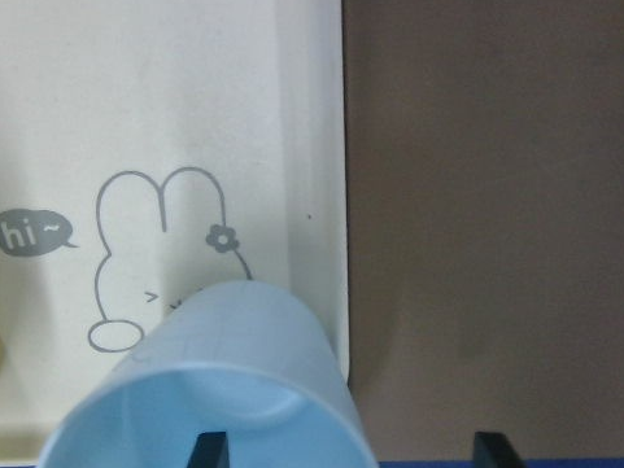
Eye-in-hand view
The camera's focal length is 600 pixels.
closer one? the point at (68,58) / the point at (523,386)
the point at (68,58)

